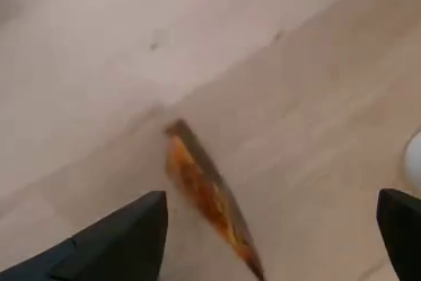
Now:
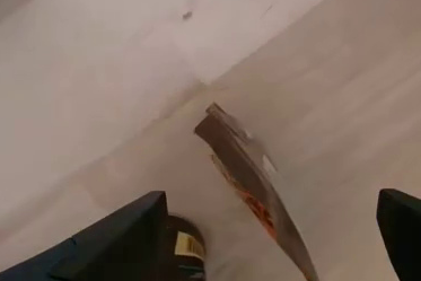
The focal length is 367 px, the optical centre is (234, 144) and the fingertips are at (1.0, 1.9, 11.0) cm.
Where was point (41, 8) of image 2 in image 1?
[19, 30]
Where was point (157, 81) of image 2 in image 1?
[123, 101]
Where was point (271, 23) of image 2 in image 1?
[224, 60]
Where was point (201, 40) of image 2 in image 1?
[165, 69]
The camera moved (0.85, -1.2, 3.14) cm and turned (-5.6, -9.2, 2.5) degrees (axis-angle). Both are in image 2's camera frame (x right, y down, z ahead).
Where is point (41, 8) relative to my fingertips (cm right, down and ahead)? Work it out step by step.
In image 1: (19, 30)
Lens distortion: small
Corrected for the turn = (19, 30) rotated by (5.6, 9.2, -2.5) degrees = (81, 8)
Disparity in x = 81 − 41 = 40 px
Pixels from centre = 81 − 234 = -153 px
Depth = (focal length × move right − pixels from centre × move ahead) / disparity = (367 × 0.85 − (-153) × 3.14) / 40 = (311.95 − (-480.42)) / 40 = 792.37 / 40 = 19.8 cm
Right of the camera = (x − centre x) × depth / focal length = (41 − 234) × 19.8 / 367 = -10.4 cm
Down from the camera = (y − centre y) × depth / focal length = (8 − 144) × 19.8 / 367 = -7.3 cm
From the fingertips = (right, down, depth) − fingertips = (-10.4, -7.3, 19.8) − (1.0, 1.9, 11.0) = (-11.4, -9.2, 8.8) cm
Between the fingers? no
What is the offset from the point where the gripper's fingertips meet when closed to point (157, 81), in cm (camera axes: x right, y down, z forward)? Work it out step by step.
In image 1: (123, 101)
Lens distortion: small
Corrected for the turn = (123, 101) rotated by (5.6, 9.2, -2.5) degrees = (181, 70)
Disparity in x = 181 − 157 = 24 px
Pixels from centre = 181 − 234 = -53 px
Depth = (focal length × move right − pixels from centre × move ahead) / disparity = (367 × 0.85 − (-53) × 3.14) / 24 = (311.95 − (-166.42)) / 24 = 478.37 / 24 = 19.9 cm
Right of the camera = (x − centre x) × depth / focal length = (157 − 234) × 19.9 / 367 = -4.2 cm
Down from the camera = (y − centre y) × depth / focal length = (81 − 144) × 19.9 / 367 = -3.4 cm
From the fingertips = (right, down, depth) − fingertips = (-4.2, -3.4, 19.9) − (1.0, 1.9, 11.0) = (-5.2, -5.3, 8.9) cm
Between the fingers? no
